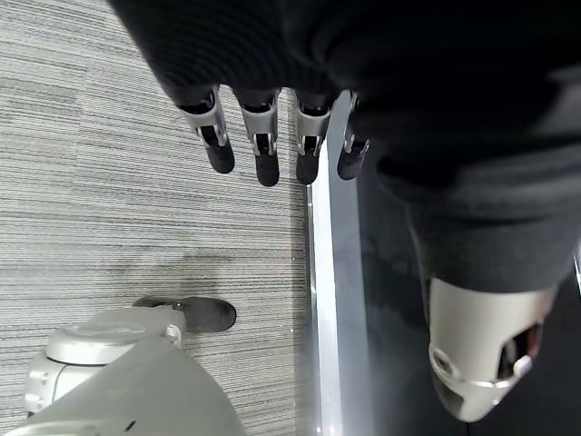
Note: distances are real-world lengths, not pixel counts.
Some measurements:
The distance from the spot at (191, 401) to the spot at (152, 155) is 20.2 in.
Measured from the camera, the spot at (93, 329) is 9.7 in away.
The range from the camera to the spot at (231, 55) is 2.7 in.
